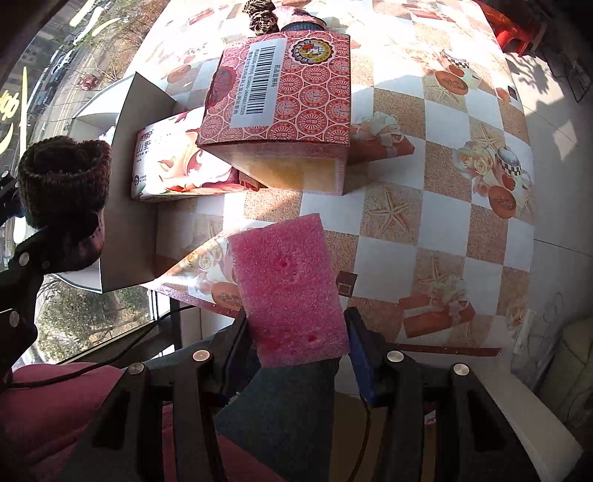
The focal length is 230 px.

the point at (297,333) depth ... 104mm.
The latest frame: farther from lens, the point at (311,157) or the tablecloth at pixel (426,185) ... The tablecloth at pixel (426,185).
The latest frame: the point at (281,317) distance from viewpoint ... 105mm.
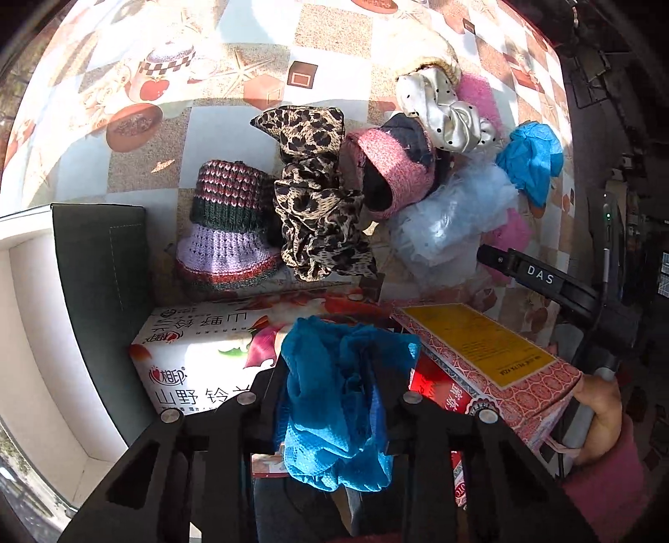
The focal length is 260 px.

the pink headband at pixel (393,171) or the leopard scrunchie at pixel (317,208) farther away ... The pink headband.
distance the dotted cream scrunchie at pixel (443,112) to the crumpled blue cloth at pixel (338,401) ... 150mm.
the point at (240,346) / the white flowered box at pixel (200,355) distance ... 22mm.
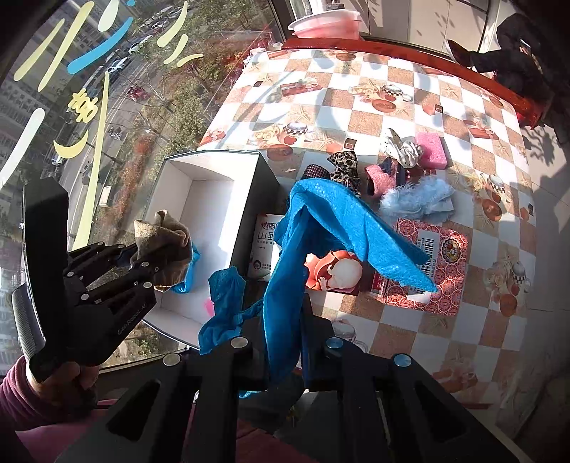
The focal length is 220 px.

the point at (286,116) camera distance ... 411mm.
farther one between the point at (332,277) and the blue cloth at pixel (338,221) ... The point at (332,277).
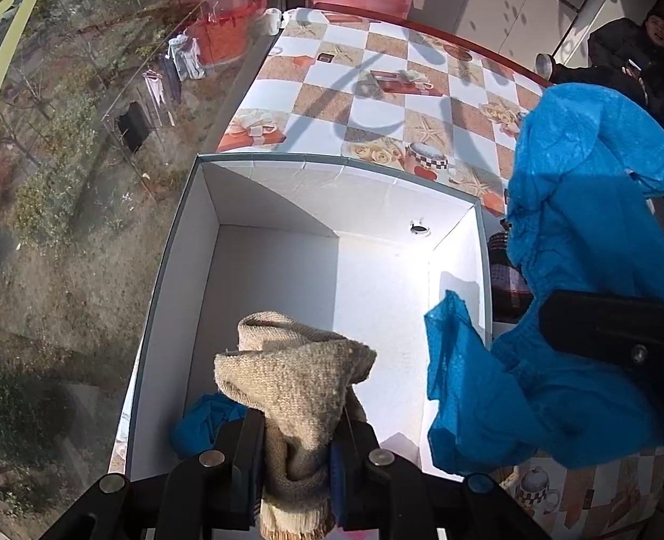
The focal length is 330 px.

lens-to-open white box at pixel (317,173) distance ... 228mm.
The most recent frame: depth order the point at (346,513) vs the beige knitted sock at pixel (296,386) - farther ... The beige knitted sock at pixel (296,386).
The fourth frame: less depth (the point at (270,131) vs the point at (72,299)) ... The point at (270,131).
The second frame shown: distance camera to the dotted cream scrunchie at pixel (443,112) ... 107mm.
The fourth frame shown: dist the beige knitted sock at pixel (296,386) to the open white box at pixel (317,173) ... 176mm.
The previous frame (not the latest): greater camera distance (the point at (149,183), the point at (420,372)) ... The point at (149,183).
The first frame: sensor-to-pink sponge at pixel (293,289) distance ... 105mm.
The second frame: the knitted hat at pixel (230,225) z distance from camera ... 121mm.
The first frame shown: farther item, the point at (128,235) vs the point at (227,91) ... The point at (128,235).
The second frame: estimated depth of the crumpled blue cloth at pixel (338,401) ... 83mm.
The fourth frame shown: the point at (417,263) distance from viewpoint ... 299mm.
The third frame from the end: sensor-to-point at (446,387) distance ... 122mm.
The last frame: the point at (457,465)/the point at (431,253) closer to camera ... The point at (457,465).
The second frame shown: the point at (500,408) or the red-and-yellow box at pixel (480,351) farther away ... The red-and-yellow box at pixel (480,351).
